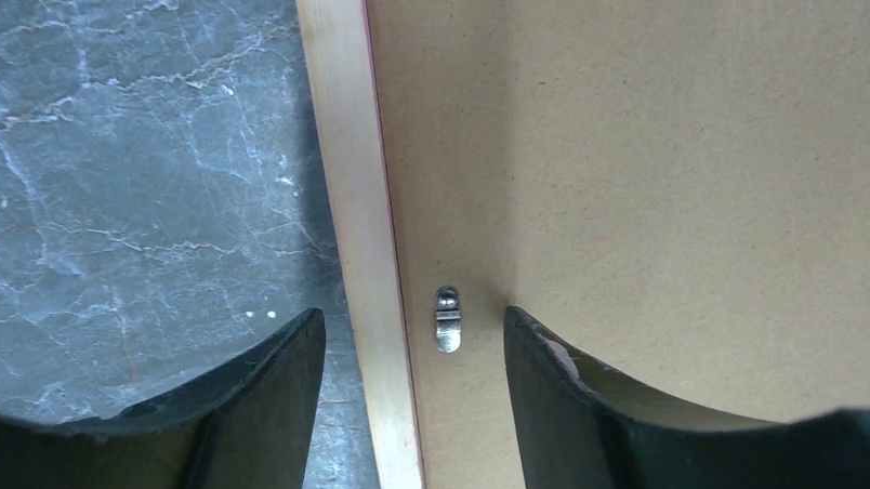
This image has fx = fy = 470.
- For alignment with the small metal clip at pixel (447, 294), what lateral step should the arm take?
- right by 0.4 in
